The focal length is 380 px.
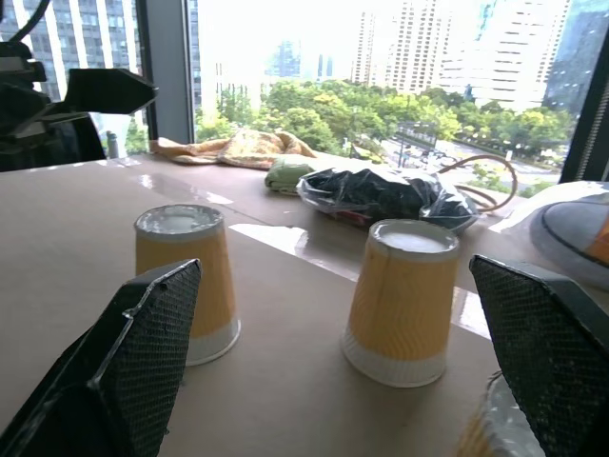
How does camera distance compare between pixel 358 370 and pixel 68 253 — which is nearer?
pixel 358 370

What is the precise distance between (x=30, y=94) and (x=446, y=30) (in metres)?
1.05

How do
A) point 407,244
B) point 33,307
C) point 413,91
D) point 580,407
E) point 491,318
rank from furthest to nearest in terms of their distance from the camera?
1. point 413,91
2. point 33,307
3. point 407,244
4. point 491,318
5. point 580,407

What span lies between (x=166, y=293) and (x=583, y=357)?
7.8 centimetres

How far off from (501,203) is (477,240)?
7.4cm

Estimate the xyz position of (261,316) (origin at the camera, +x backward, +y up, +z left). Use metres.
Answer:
(-0.284, -0.066, 0.029)

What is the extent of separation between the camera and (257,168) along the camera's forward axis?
0.68m

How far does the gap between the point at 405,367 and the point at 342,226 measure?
0.25m

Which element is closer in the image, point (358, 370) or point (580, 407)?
point (580, 407)

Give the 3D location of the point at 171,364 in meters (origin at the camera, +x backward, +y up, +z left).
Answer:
(-0.080, -0.029, 0.027)

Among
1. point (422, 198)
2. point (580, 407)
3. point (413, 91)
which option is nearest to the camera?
point (580, 407)

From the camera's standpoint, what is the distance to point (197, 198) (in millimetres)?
519

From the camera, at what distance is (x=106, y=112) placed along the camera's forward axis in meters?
0.23

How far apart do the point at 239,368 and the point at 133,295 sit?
0.596 ft

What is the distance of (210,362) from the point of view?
24.1 cm

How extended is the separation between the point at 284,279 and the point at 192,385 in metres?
0.13

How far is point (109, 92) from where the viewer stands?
0.22m

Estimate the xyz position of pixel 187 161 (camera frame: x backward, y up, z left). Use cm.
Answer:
(-68.9, 12.4, 20.4)

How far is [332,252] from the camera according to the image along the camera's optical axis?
38.8 cm

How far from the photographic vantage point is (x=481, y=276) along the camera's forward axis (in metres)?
0.10

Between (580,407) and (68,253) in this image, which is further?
(68,253)

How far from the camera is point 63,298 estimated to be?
0.988 feet

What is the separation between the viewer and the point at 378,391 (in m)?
0.22
